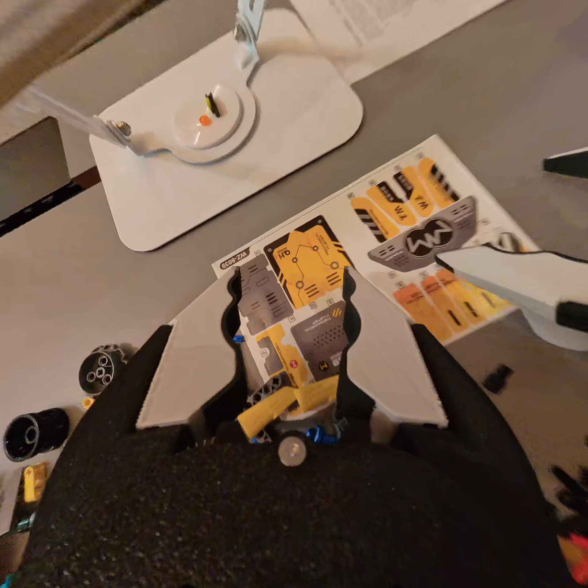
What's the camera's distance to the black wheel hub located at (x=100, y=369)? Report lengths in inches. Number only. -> 7.1
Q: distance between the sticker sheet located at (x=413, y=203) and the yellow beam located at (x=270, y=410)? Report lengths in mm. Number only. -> 168
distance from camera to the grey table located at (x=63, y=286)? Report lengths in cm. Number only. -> 21.5
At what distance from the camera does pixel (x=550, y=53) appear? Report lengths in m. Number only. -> 0.176
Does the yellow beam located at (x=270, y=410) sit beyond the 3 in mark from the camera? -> Yes.
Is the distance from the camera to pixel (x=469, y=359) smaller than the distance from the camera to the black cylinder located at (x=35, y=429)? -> Yes.
